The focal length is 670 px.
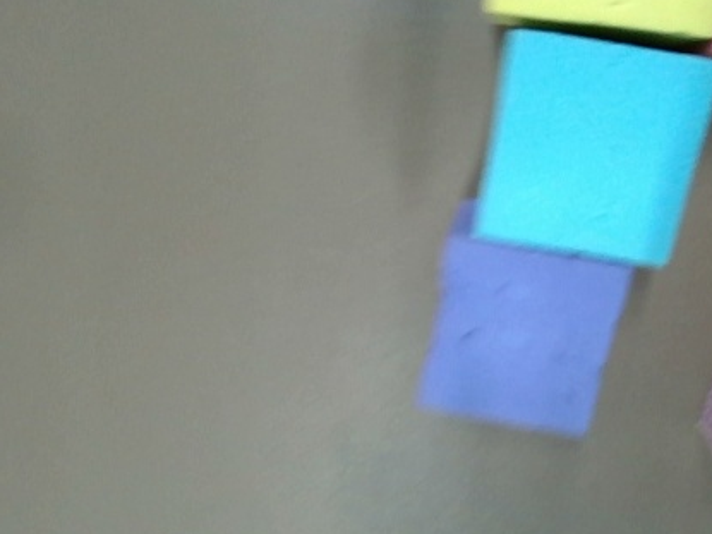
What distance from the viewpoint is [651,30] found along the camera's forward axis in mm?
177

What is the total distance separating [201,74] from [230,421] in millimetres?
150

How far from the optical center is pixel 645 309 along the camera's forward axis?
25.5 centimetres

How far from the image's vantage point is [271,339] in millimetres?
295

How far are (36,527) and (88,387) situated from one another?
0.315 feet

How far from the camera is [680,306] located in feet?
0.827

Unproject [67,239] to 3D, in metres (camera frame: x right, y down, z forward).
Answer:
(-0.122, -0.011, 0.302)

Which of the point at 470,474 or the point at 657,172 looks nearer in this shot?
the point at 657,172

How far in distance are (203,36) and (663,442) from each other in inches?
9.75

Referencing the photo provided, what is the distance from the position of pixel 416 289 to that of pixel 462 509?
0.109m

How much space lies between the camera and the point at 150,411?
0.319 metres

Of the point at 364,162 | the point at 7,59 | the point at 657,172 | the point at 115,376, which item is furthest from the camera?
the point at 115,376

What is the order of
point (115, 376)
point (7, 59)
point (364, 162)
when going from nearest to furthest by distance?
point (364, 162), point (7, 59), point (115, 376)

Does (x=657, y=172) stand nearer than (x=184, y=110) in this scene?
Yes

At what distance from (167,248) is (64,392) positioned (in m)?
0.095

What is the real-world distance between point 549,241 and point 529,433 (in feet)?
0.393

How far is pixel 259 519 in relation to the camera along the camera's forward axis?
324 mm

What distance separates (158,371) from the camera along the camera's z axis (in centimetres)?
31.2

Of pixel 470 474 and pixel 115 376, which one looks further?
pixel 115 376

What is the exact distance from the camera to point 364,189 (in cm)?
26.7

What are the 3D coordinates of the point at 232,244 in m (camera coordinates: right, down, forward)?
(-0.050, -0.009, 0.286)

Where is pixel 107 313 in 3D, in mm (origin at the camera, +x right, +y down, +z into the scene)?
(-109, 21, 309)

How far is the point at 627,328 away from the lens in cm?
25.9
